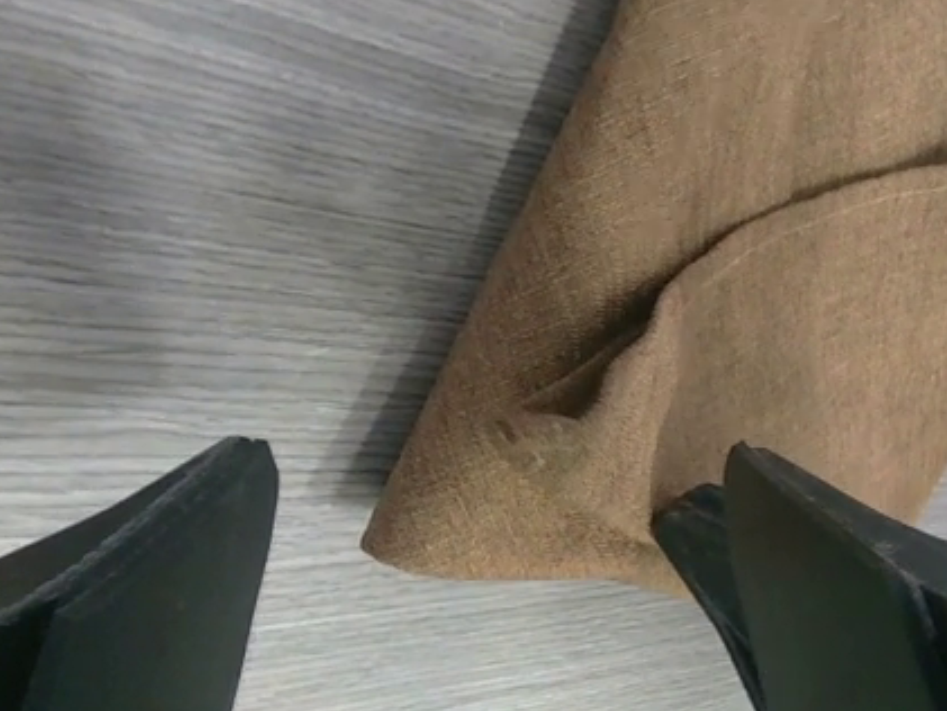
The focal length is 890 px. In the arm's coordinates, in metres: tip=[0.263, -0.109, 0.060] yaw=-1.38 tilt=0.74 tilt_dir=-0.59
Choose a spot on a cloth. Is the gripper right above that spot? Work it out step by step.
Cloth: at (907, 66)
Going straight down, the gripper lands at: (370, 362)
Gap right in the image ~ 0.165 m
Gap up in the image ~ 0.056 m
Image right, in the arm's axes = (cos(yaw), sin(yaw)) = (cos(-1.38), sin(-1.38)) = (0.190, -0.982)
Image up, in the arm's axes = (-sin(yaw), cos(yaw)) = (0.982, 0.190)
Move = gap right * image right + gap up * image up = 0.165 * (0.190, -0.982) + 0.056 * (0.982, 0.190) = (0.086, -0.151) m
Goal = tip + move = (0.263, -0.109) + (0.086, -0.151) = (0.349, -0.260) m
Length of the move = sqrt(0.086**2 + (-0.151)**2) = 0.174 m
Lined up (within 0.02 m)? 0.174 >= 0.02, so no
